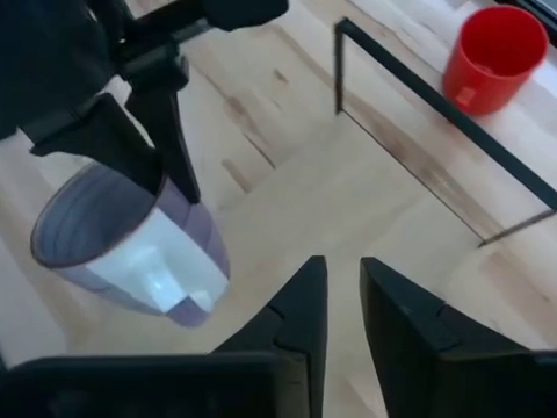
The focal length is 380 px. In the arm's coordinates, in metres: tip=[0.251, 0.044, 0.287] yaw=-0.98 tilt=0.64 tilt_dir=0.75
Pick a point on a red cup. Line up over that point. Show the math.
Red cup: pixel (499, 51)
Going straight down, the gripper lands at: (358, 301)
Offset right in the image ≈ 0.165 m
Offset up in the image ≈ 0.273 m
Image right, in the arm's axes = (cos(yaw), sin(yaw)) = (cos(-0.98), sin(-0.98)) = (0.557, -0.830)
Image up, in the arm's axes = (-sin(yaw), cos(yaw)) = (0.830, 0.557)
Move = offset right · image right + offset up · image up = 0.165 · (0.557, -0.830) + 0.273 · (0.830, 0.557) = (0.318, 0.015) m
Target = tip + move = (0.251, 0.044) + (0.318, 0.015) = (0.569, 0.059) m
Distance to move = √(0.318² + 0.015²) = 0.318 m
Lined up before the move (within 0.02 m)? 0.318 ≥ 0.02, so no
